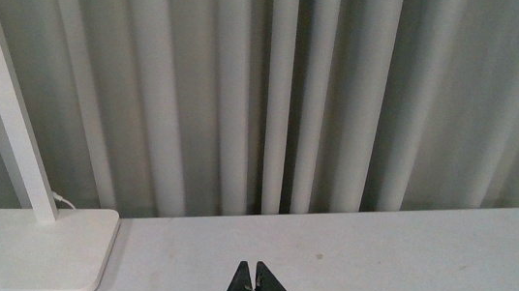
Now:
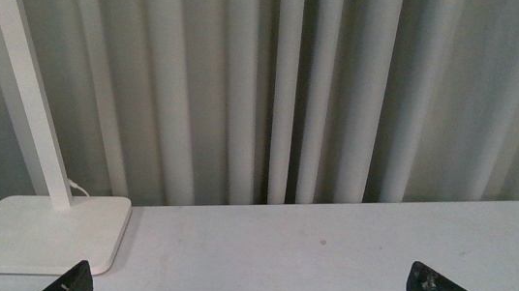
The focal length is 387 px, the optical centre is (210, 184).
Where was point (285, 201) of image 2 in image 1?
[279, 210]
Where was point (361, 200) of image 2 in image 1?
[358, 208]
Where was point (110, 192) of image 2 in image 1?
[98, 202]
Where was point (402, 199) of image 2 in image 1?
[400, 207]
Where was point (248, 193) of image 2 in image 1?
[241, 202]
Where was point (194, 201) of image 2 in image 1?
[185, 210]
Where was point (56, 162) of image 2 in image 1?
[38, 176]
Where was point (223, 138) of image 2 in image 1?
[214, 145]
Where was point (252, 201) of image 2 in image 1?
[245, 210]
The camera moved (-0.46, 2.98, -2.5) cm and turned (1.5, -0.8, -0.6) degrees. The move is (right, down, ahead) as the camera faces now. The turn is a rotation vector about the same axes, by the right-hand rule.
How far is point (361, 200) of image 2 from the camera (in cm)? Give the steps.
Same point in image 1: (358, 208)
Lens distortion: small
Corrected for the turn = (358, 208) rotated by (-1.5, 0.8, 0.6) degrees = (364, 220)
Disparity in y = 220 - 200 = 20 px
Pixels from centre = 220 - 184 = 36 px
Depth = (focal length * move down - pixels from centre * move ahead) / disparity = (387 * 2.98 - 36 * (-2.5)) / 20 = (1153.26 - (-90)) / 20 = 1243.26 / 20 = 62.2 cm
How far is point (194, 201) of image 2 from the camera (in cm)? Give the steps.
Same point in image 1: (185, 210)
Lens distortion: small
Corrected for the turn = (185, 210) rotated by (-1.5, 0.8, 0.6) degrees = (190, 220)
Disparity in y = 220 - 201 = 19 px
Pixels from centre = 220 - 184 = 36 px
Depth = (focal length * move down - pixels from centre * move ahead) / disparity = (387 * 2.98 - 36 * (-2.5)) / 19 = (1153.26 - (-90)) / 19 = 1243.26 / 19 = 65.4 cm
